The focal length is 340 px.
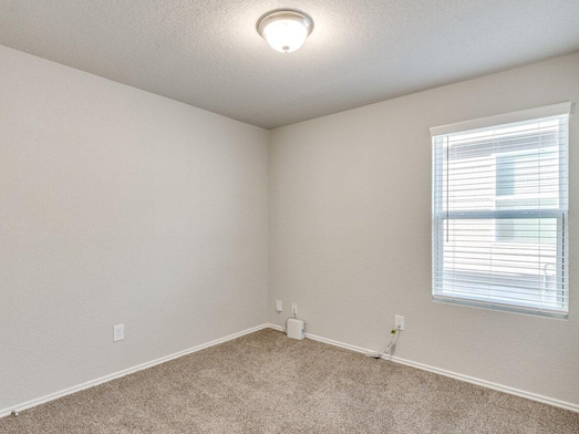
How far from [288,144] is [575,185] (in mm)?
2516

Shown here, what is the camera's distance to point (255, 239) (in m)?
3.84

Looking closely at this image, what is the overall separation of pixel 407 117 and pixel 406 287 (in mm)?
1448

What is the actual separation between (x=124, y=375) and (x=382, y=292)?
2268mm

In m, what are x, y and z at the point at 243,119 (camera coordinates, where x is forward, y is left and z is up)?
(3.61, 0.49, 1.02)

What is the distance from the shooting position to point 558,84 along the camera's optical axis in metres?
2.30

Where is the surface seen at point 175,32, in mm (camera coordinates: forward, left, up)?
(1999, 660, 1061)

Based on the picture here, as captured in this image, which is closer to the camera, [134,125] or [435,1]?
[435,1]

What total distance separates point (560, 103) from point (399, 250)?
148 cm

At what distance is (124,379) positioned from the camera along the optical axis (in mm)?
2567

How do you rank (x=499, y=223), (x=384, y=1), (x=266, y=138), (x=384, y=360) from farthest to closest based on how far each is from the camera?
(x=266, y=138), (x=384, y=360), (x=499, y=223), (x=384, y=1)

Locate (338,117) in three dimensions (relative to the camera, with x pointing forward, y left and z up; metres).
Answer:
(3.41, -0.48, 0.97)

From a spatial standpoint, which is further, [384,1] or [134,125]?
[134,125]

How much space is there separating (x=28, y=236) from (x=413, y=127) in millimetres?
2989

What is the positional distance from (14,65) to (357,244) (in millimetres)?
2889

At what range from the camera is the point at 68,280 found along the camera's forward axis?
93.4 inches

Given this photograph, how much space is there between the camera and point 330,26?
6.38 ft

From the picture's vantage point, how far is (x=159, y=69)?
2.46 metres

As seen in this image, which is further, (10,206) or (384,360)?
(384,360)

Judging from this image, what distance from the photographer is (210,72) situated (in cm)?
251

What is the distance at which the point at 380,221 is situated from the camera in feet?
10.1

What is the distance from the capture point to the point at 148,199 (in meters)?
2.87

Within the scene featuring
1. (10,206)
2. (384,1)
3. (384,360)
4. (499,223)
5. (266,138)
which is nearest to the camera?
(384,1)
